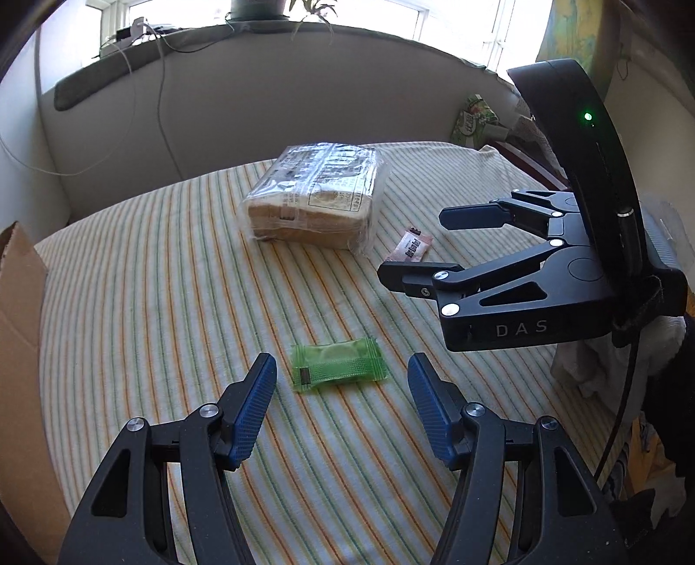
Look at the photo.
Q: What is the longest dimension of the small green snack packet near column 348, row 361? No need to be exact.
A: close to 0.05m
